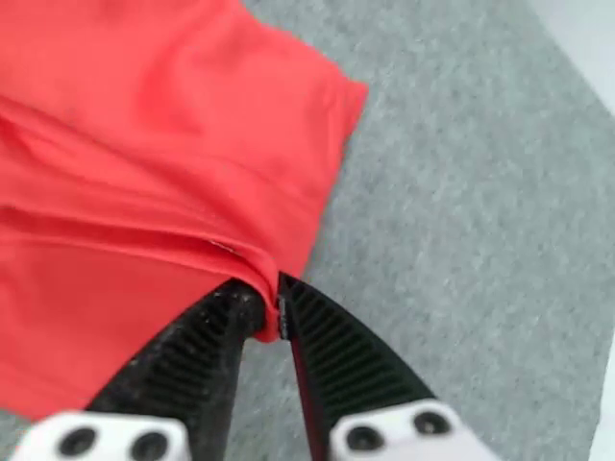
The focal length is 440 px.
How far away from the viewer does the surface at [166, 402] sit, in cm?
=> 8.4 centimetres
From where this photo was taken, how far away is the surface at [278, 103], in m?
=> 0.231 metres
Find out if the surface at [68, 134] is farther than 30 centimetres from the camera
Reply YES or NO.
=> NO
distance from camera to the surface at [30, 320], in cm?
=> 17.2 centimetres
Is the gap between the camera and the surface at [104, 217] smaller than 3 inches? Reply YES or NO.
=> NO
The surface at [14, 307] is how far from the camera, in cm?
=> 17.1 centimetres
